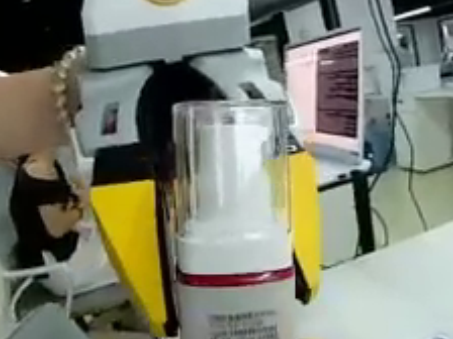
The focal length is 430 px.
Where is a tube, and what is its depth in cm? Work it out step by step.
Location: (235, 281)
Endpoints: (176, 304), (294, 304)
Apparent size = 294 − 176 = 118 px
Actual size ≈ 2.9 cm
Depth = focal length × actual size / apparent size = 430 × 2.9 / 118 = 10.6 cm
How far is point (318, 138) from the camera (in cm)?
85.9
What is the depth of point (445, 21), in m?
4.888
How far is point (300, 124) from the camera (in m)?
0.948
